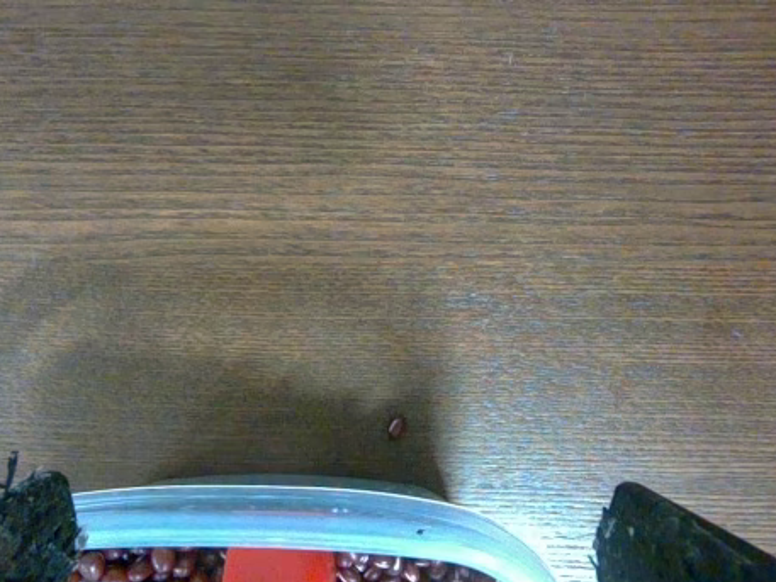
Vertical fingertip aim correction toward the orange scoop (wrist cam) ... down
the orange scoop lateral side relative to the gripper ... left
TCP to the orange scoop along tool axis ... 3.2 centimetres
